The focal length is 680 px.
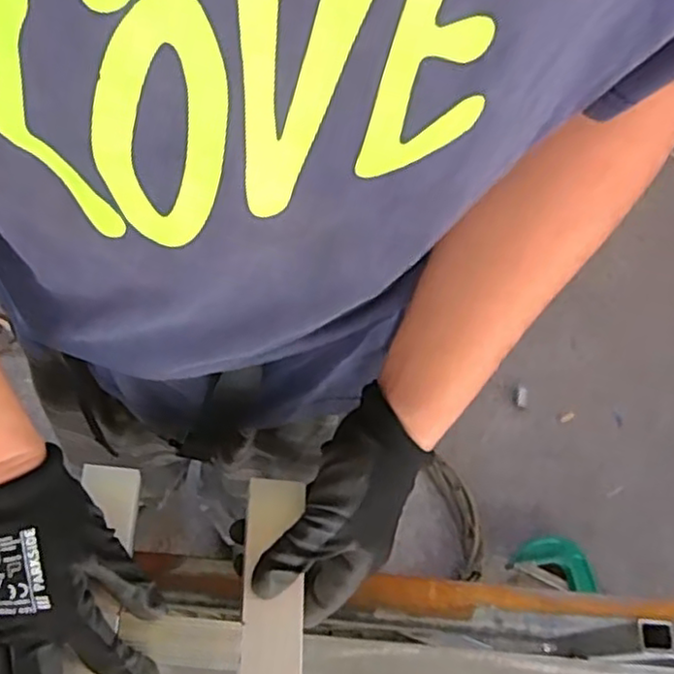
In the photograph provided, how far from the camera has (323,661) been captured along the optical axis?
475mm

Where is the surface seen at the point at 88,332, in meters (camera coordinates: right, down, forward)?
(-0.152, -0.003, 0.392)

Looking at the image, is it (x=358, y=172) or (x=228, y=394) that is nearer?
(x=358, y=172)

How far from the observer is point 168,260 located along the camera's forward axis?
32.4 centimetres

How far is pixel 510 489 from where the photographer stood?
4.804ft

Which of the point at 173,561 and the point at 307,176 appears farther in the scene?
the point at 173,561

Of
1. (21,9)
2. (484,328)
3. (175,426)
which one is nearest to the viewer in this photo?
(21,9)

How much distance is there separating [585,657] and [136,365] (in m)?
0.379

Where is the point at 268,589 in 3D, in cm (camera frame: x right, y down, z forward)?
(-4.7, 16.6, 43.3)

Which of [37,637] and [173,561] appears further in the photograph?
[173,561]

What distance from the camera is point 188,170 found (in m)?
0.280

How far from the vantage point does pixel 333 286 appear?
0.360 m

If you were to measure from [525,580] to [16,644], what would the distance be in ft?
3.853

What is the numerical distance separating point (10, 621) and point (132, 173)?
0.877ft

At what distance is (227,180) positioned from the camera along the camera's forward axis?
285mm

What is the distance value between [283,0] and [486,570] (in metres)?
1.296

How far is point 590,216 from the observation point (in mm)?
405

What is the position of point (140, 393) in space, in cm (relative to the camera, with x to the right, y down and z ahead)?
(-15.7, 4.5, 51.3)

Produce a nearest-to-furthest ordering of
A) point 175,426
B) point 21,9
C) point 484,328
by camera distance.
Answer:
point 21,9, point 484,328, point 175,426

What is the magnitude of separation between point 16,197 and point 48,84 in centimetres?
8.5

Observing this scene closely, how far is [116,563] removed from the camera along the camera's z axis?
39.2 centimetres

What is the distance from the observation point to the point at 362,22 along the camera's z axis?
0.234m

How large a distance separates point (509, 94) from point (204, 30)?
0.373 feet
